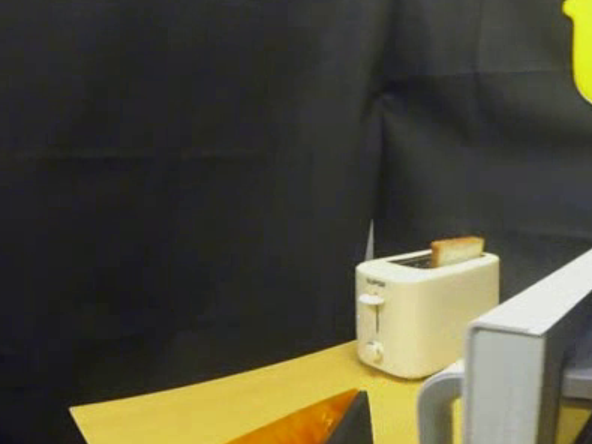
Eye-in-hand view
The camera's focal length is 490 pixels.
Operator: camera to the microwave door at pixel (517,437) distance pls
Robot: 0.128 m.
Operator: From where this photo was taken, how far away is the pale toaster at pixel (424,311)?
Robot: 0.560 m.
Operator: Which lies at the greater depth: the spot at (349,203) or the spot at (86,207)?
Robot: The spot at (349,203).
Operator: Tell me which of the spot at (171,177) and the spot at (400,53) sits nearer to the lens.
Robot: The spot at (171,177).
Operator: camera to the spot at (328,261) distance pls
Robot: 1.064 m.
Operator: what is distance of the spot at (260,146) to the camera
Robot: 0.980 m.
